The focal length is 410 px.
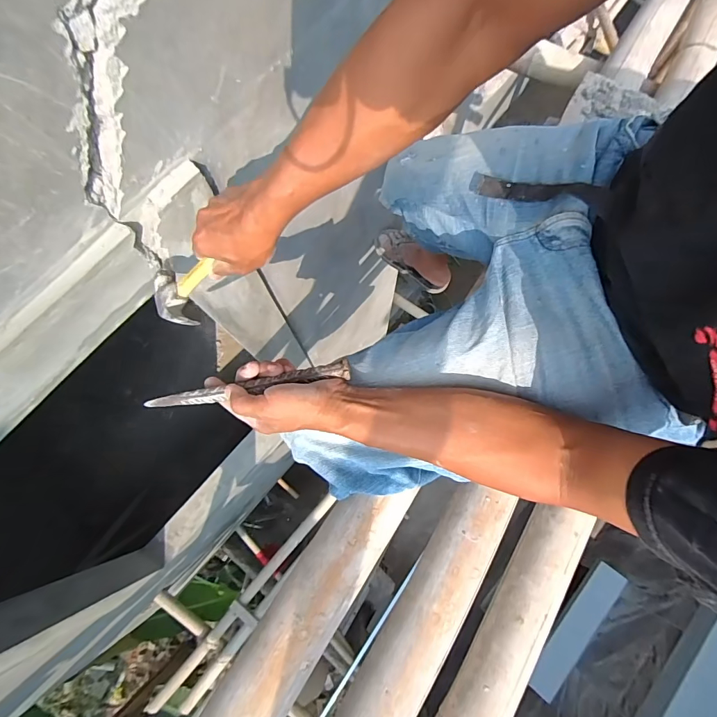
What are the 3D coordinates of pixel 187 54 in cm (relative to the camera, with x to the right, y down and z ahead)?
(-16.6, -29.6, 39.9)

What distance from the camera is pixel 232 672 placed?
42.0cm

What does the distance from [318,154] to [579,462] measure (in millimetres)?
326

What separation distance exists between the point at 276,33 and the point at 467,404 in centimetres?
45.6

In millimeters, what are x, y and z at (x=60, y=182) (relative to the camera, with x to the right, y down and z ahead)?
(-281, -166, 386)

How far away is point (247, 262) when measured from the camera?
416 mm

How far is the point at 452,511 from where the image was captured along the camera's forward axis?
48.5 cm

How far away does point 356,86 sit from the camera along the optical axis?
0.29 m

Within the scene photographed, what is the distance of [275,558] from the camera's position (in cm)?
217.4

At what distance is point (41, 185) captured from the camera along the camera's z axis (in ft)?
1.23

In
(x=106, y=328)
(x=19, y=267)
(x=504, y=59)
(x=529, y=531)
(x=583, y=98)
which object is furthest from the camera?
(x=583, y=98)

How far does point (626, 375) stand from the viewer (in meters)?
0.39

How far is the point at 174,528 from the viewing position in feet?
5.96

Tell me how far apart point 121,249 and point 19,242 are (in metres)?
0.09

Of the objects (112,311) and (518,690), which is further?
(112,311)

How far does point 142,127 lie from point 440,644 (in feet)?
2.01

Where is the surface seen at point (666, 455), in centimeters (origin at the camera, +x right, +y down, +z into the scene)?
(21.2, 6.7, 28.2)

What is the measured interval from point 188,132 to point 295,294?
1.816ft

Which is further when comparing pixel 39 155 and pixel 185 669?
pixel 185 669

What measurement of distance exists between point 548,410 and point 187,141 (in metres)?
0.48

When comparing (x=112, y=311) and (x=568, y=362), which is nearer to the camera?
(x=568, y=362)

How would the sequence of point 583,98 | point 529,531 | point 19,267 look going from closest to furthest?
point 19,267 < point 529,531 < point 583,98

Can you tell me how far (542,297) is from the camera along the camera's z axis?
446mm
